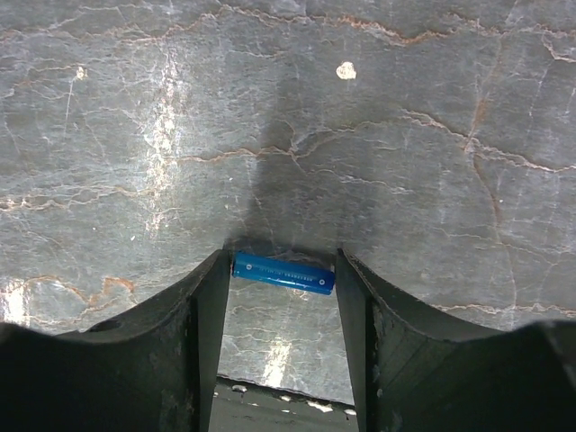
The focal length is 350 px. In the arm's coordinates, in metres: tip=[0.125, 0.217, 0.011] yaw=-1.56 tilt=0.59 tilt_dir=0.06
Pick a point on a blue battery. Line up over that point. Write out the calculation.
Blue battery: at (283, 273)
Where the gripper would land: (281, 259)
Offset right in the picture ≈ 0.002 m
Offset up in the picture ≈ -0.004 m
Picture right, in the arm's axes = (cos(yaw), sin(yaw)) = (cos(-1.56), sin(-1.56)) = (0.011, -1.000)
Picture up, in the arm's axes = (-sin(yaw), cos(yaw)) = (1.000, 0.011)
Move = offset right × picture right + offset up × picture up = 0.002 × (0.011, -1.000) + (-0.004) × (1.000, 0.011) = (-0.004, -0.002) m
New position = tip + move = (0.125, 0.217) + (-0.004, -0.002) = (0.121, 0.215) m
Distance to move = √((-0.004)² + (-0.002)²) = 0.004 m
Lined up already (within 0.02 m)? 0.004 < 0.02, so yes
